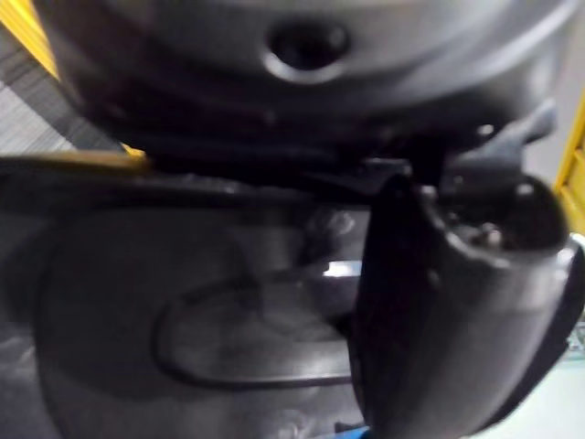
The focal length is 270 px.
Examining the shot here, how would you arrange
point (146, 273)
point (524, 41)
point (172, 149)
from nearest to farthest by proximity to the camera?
1. point (524, 41)
2. point (172, 149)
3. point (146, 273)

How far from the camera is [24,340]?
87 mm

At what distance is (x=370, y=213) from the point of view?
0.074 m

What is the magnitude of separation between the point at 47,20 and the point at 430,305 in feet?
0.259

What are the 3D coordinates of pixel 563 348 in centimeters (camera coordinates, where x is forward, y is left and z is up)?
(6.4, -6.2, -2.7)

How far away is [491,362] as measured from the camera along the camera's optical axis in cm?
5.1

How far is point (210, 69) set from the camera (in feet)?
0.142

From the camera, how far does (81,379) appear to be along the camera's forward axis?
3.73 inches

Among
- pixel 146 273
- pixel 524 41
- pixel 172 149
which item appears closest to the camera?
pixel 524 41

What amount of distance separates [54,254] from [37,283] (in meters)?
0.012

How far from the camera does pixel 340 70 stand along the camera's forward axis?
0.143 feet

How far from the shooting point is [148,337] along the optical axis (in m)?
0.093

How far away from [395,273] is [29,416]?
0.448ft

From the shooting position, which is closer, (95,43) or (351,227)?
(95,43)

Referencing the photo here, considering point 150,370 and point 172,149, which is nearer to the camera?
point 172,149

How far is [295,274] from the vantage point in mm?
89

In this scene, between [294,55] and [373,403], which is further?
[373,403]

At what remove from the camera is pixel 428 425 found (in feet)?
0.207

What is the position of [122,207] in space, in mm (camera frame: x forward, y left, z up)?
(74, 50, 7)

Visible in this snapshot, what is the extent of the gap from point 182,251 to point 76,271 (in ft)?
0.104

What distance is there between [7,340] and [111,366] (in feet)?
0.106

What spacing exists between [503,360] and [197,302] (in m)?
0.082

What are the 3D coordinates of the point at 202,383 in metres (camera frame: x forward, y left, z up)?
(0.099, 0.037, -0.054)
